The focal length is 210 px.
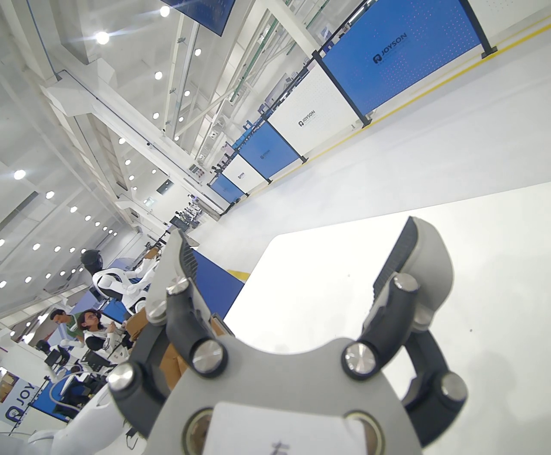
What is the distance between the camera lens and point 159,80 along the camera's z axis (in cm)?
411.1

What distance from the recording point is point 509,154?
1.12 metres

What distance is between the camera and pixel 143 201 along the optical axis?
5.70 meters

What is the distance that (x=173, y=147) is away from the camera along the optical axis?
13.239ft

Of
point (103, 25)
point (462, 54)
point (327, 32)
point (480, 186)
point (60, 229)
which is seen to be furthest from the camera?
point (60, 229)

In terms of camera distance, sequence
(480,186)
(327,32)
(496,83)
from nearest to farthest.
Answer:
1. (480,186)
2. (496,83)
3. (327,32)

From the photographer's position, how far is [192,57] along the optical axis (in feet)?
13.60

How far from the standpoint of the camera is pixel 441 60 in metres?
2.09

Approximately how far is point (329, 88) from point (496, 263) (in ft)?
10.75

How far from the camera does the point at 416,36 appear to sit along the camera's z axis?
2028 mm

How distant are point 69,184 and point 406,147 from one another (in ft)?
22.09

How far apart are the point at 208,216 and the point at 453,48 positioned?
5.66 meters

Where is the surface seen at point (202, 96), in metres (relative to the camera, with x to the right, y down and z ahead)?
(-1.994, -3.051, 5.068)

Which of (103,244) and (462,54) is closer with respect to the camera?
(462,54)

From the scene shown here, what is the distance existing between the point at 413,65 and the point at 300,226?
2.21 meters

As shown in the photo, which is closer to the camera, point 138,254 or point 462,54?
point 462,54

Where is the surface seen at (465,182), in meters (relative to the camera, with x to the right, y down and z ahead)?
(1.118, -0.211, 1.235)

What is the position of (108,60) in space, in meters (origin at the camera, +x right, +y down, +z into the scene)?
(-2.694, -2.412, 2.892)

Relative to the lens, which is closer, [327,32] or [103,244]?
[327,32]

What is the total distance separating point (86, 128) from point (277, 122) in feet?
12.02

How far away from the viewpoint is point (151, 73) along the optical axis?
149.39 inches

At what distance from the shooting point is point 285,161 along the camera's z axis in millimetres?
4344

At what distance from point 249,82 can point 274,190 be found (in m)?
2.49
